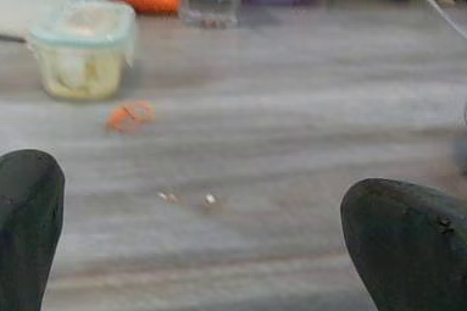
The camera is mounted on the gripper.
Say the depth of the small lidded tub located at (82, 46). [mm] Format: JSON
=> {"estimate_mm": 306}
open gripper how much for the small lidded tub located at (82, 46)? [mm] Format: JSON
=> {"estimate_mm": 68}
